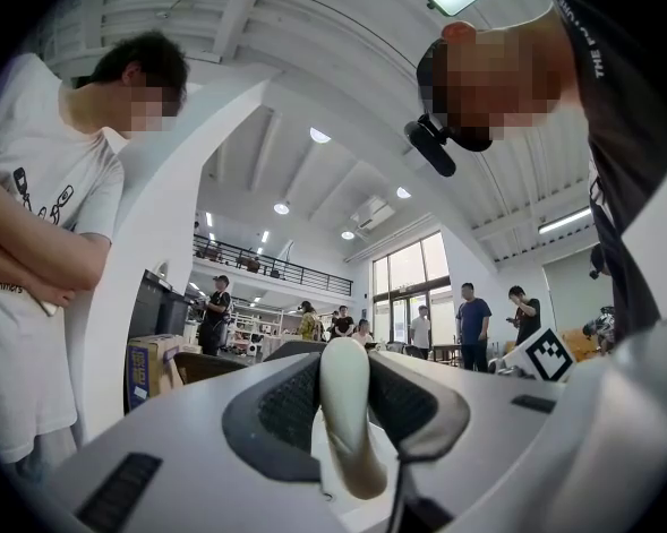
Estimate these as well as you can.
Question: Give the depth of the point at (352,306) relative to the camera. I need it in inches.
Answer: 286.7

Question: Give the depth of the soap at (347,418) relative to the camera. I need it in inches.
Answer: 2.8

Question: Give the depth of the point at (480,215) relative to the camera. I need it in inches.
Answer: 82.3

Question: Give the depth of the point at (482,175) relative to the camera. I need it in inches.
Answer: 58.6

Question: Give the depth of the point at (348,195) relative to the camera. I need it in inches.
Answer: 226.9

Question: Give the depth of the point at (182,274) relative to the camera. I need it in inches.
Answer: 111.0

